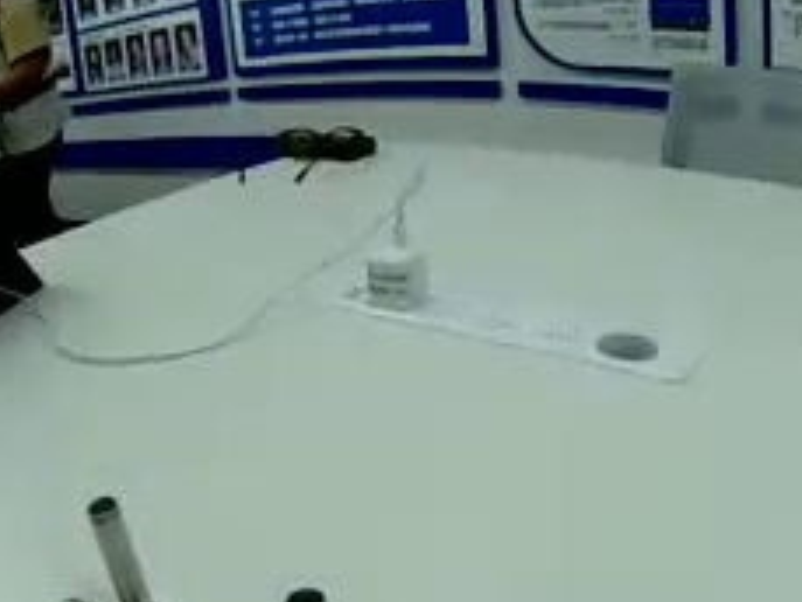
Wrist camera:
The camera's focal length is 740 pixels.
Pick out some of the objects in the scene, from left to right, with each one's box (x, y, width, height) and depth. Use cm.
eyeglasses: [280, 126, 98, 56]; 108.5 cm
small white bottle: [368, 203, 59, 109]; 50.6 cm

